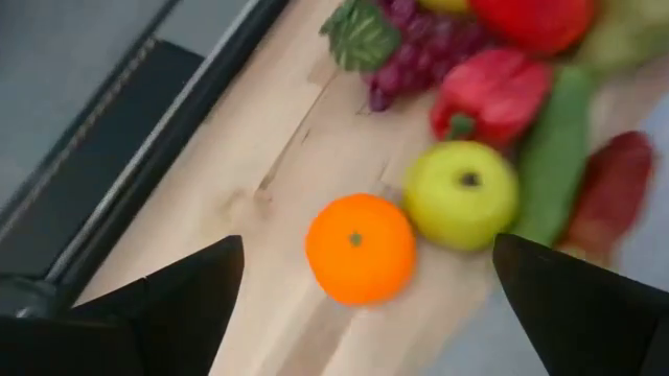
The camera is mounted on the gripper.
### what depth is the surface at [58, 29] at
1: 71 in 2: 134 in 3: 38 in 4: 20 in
1

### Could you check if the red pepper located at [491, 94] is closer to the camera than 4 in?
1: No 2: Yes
1

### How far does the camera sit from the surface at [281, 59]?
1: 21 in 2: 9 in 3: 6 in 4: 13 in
4

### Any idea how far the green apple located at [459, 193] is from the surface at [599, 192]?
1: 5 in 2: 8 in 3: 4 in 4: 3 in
3

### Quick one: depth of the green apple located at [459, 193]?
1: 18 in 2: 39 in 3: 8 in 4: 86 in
3

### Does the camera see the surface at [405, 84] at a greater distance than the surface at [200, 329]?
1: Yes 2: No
1

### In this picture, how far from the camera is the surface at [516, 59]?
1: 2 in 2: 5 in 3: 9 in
3

